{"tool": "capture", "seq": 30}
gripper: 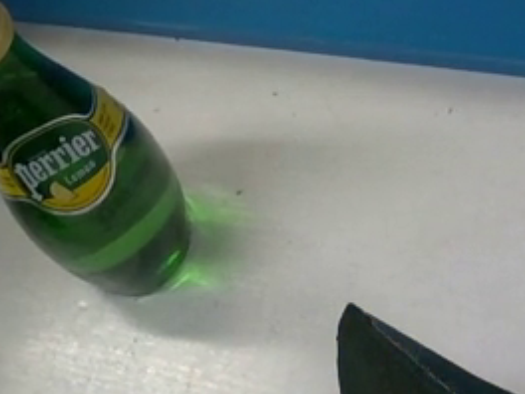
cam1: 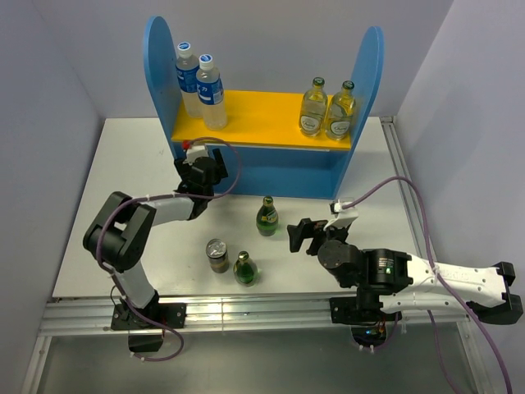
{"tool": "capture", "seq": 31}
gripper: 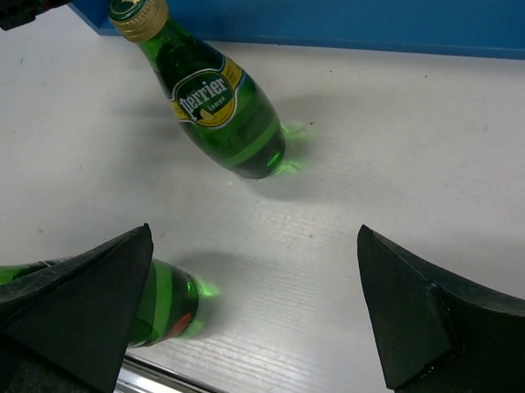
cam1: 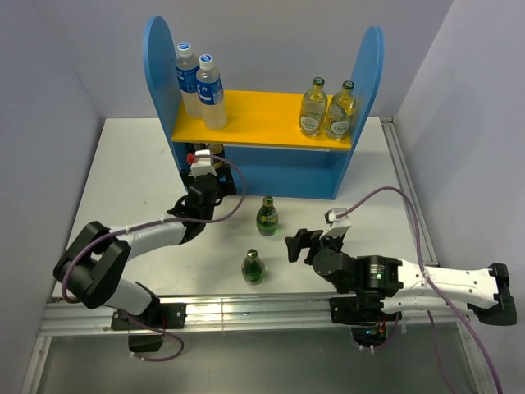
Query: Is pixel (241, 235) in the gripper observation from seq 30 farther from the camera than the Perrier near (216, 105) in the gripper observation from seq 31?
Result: yes
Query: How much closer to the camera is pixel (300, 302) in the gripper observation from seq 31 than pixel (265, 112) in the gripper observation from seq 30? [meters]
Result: 0.118
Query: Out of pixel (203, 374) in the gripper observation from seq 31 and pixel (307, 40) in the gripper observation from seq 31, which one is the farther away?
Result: pixel (307, 40) in the gripper observation from seq 31
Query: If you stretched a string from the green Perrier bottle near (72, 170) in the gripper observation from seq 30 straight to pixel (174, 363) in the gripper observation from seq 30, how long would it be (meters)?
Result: 0.125
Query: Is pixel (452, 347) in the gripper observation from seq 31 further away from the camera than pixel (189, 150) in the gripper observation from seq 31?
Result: no
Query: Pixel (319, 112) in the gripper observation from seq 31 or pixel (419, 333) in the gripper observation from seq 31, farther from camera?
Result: pixel (319, 112) in the gripper observation from seq 31
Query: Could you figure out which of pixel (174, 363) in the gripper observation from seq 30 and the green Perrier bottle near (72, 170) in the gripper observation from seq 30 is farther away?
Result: pixel (174, 363) in the gripper observation from seq 30
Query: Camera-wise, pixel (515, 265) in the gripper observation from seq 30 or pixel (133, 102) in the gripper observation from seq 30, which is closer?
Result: pixel (515, 265) in the gripper observation from seq 30
